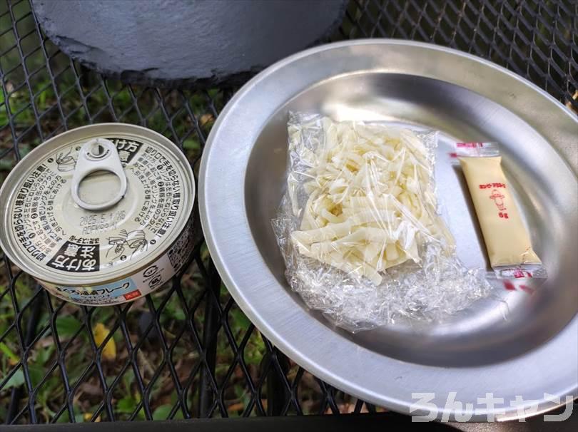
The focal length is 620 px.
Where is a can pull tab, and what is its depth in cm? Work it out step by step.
Pixel: (98, 162)
Edges: (93, 209), (100, 138)
Apparent size = √((100 − 93)² + (209 − 138)²) = 71 px
Actual size ≈ 2.5 cm
Distance from the camera = focal length × actual size ÷ apparent size = 620 × 2.5 ÷ 71 = 21.8 cm
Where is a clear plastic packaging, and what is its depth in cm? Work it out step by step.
Pixel: (369, 227)
Edges: (302, 113), (420, 319)
Apparent size = √((420 − 302)² + (319 − 113)²) = 237 px
Actual size ≈ 8.6 cm
Distance from the camera = focal length × actual size ÷ apparent size = 620 × 8.6 ÷ 237 = 22.5 cm
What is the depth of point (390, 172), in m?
0.23
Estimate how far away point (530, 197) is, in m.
0.25
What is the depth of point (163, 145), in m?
0.23
